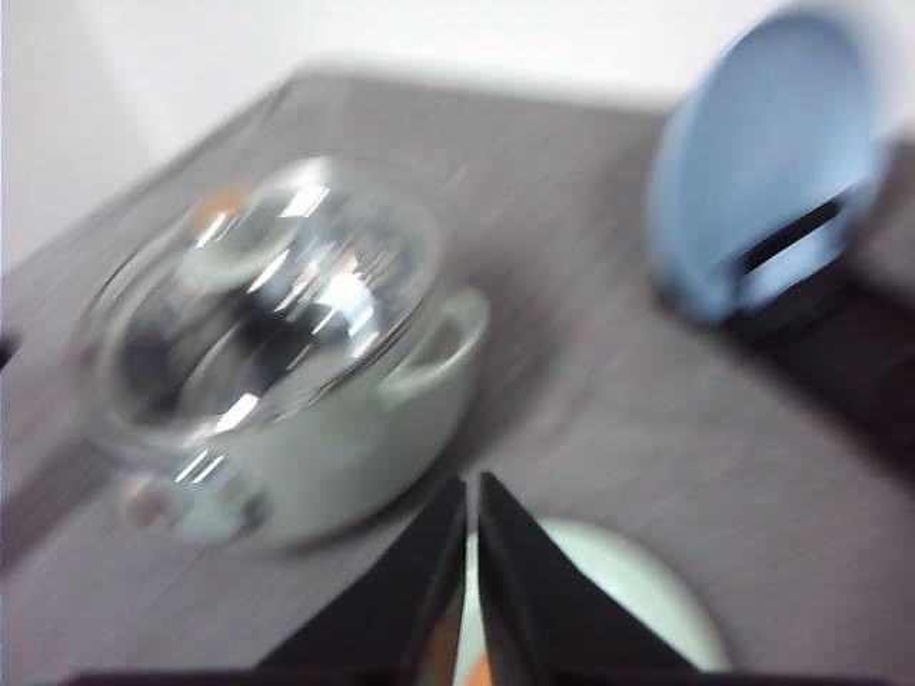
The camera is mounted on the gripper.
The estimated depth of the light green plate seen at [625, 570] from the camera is 36.7 cm.
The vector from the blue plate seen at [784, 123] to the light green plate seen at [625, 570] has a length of 32.5 cm.
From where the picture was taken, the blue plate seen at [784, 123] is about 45.6 cm away.
